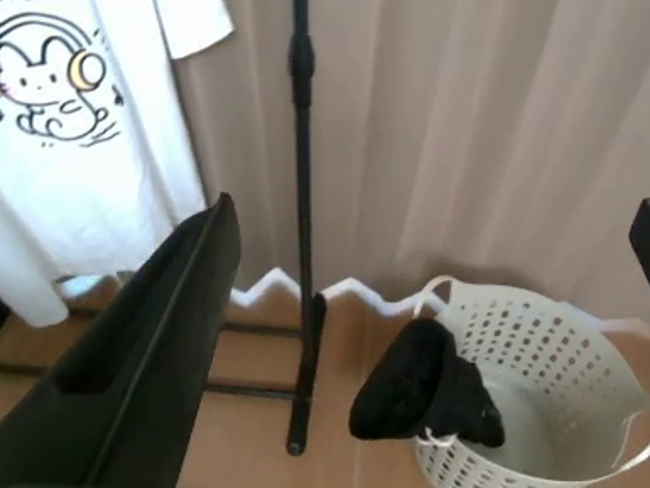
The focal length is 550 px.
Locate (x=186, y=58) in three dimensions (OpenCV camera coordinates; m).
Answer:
(-0.215, -0.294, 0.907)

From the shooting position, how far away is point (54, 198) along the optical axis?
2.954 ft

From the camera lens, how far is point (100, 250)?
100.1cm

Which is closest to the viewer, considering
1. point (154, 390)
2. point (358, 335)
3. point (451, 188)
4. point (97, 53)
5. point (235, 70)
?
point (154, 390)

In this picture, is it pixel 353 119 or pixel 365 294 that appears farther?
pixel 365 294

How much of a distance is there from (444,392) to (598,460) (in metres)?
0.343

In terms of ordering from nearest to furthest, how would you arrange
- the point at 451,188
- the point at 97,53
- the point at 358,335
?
the point at 97,53 < the point at 451,188 < the point at 358,335

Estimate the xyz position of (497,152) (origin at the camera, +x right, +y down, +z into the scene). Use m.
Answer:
(0.324, -0.171, 1.002)

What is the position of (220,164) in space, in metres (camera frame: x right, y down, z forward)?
(-0.195, -0.153, 1.095)

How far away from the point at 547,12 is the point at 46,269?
2.914ft

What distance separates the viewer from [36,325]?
0.968m

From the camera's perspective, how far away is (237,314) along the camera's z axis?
4.607ft

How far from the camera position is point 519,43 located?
0.838 meters

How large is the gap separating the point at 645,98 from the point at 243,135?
0.732 meters

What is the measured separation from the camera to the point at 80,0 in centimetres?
73.4

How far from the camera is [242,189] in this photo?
1.187 metres

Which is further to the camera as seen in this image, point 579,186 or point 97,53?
point 579,186

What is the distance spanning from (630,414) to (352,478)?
1.838 ft

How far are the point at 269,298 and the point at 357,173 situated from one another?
0.444 meters

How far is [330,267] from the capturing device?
1.379 m

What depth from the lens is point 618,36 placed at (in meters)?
0.796

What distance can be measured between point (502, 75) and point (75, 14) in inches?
24.82
